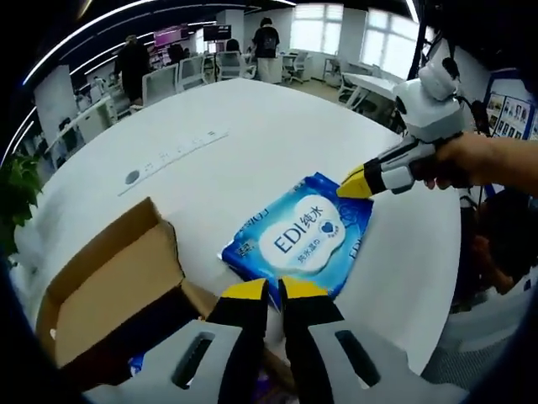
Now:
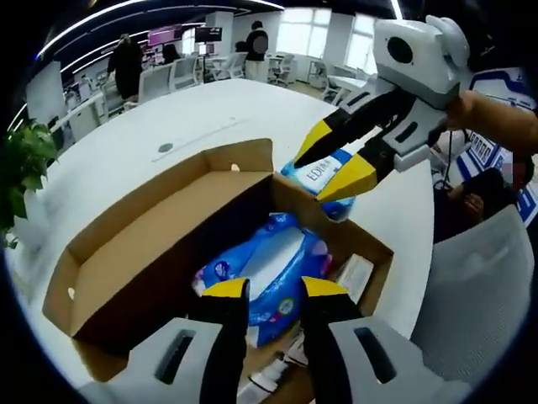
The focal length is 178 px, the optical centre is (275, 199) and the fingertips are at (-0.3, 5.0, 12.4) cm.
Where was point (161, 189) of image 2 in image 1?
[113, 244]
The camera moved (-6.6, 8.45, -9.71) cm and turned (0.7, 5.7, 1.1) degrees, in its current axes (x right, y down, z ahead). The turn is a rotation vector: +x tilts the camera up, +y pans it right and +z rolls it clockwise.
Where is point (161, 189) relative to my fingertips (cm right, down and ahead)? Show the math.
Match in image 1: (113, 244)
Lens distortion: too large to triangulate
Depth ≈ 23.2 cm
Right of the camera ≈ -17.3 cm
Down from the camera ≈ -1.5 cm
Offset = (right, down, depth) − fingertips = (-17.3, -1.5, 23.2) − (-0.3, 5.0, 12.4) = (-17.0, -6.5, 10.8) cm
Would closing now pinch that exact spot? no
